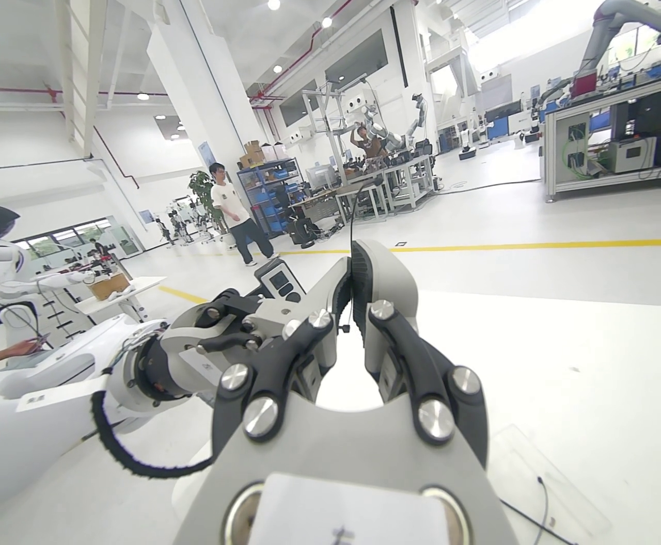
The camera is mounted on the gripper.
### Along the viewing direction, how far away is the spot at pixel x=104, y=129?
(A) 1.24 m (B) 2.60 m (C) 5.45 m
C

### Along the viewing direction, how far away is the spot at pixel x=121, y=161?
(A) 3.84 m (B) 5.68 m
B

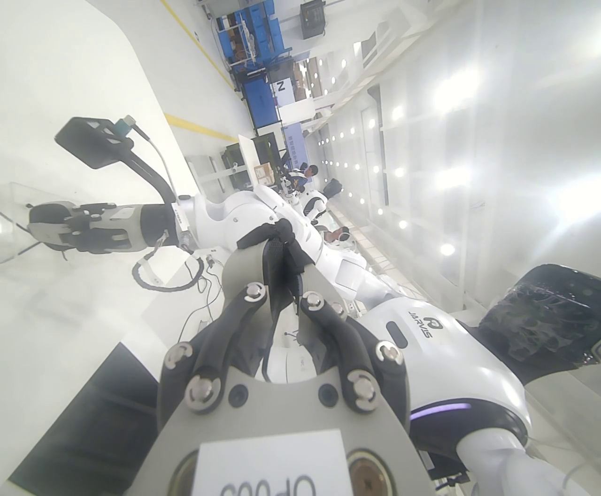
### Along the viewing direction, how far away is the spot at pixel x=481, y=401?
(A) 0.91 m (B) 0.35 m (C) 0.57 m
B

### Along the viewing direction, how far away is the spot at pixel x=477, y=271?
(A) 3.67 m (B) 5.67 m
A

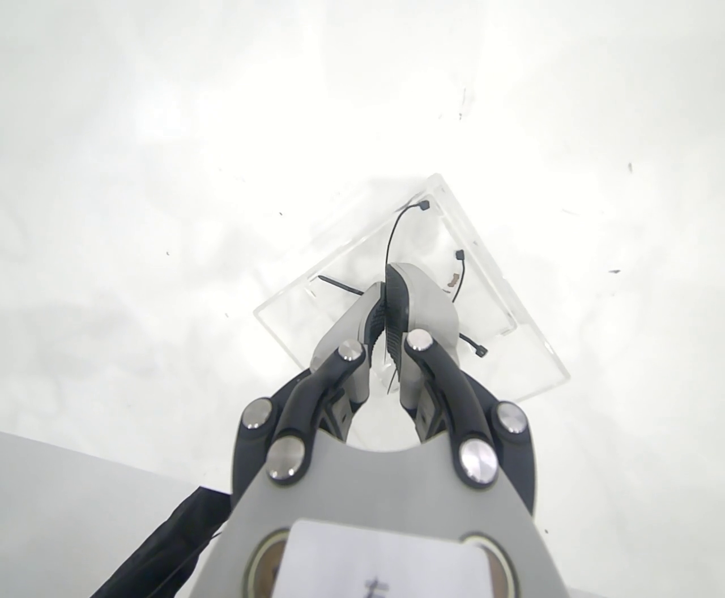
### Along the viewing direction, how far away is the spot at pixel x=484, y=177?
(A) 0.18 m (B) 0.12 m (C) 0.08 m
B

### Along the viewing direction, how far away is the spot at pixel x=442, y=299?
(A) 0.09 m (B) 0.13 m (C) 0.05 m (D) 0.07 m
A

